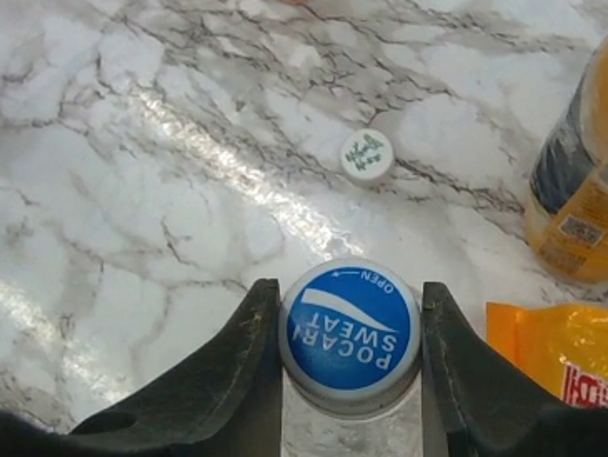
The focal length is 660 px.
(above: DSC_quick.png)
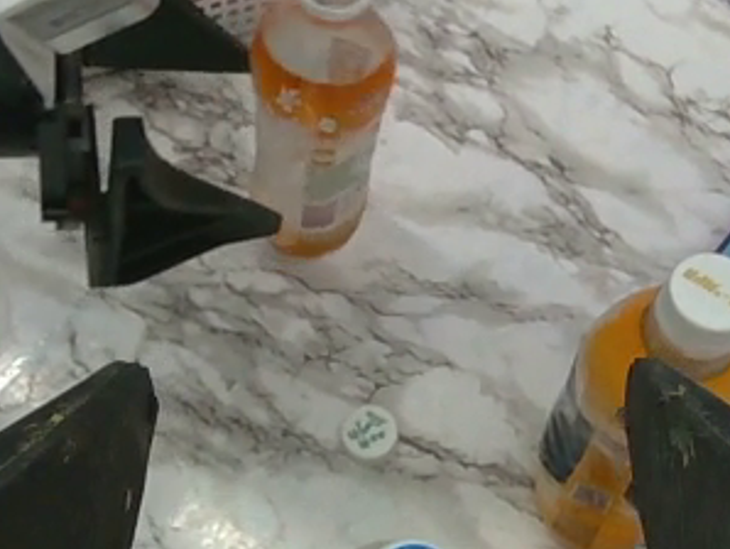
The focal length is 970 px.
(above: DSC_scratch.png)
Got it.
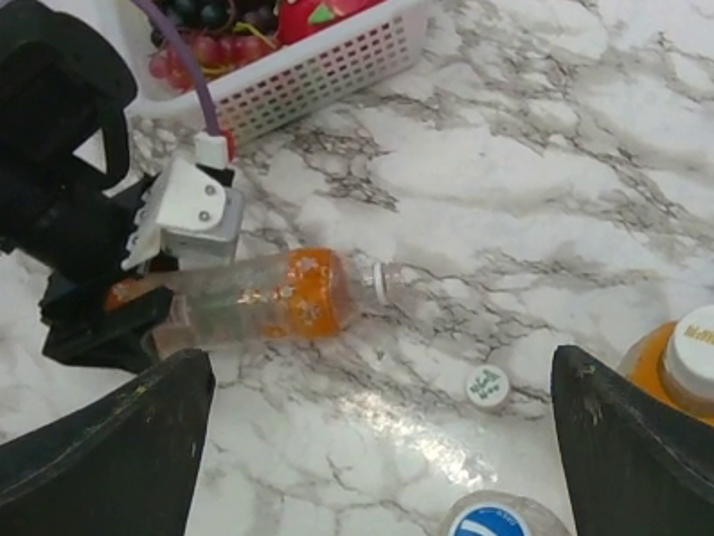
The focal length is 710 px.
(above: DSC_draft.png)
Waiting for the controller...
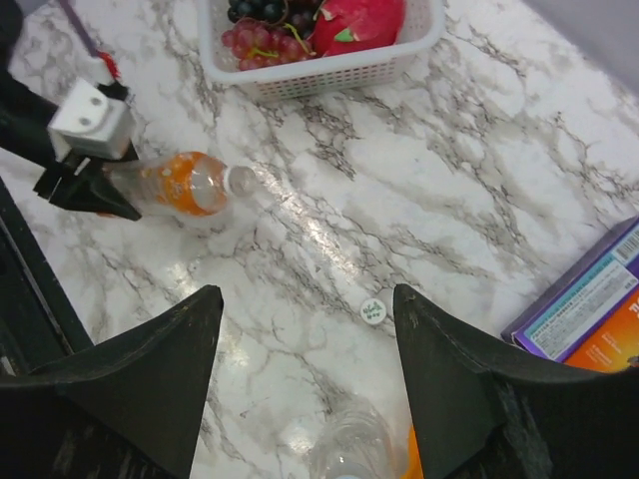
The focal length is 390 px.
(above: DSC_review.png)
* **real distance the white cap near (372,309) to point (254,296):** 6 inches
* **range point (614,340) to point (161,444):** 18 inches
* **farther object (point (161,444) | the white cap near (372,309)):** the white cap near (372,309)
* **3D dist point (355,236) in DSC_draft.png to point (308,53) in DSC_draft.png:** 6 inches
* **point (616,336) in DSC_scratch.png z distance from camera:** 13 inches
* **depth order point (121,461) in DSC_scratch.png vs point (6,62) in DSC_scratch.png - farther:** point (6,62) in DSC_scratch.png
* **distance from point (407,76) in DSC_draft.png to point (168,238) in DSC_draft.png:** 12 inches
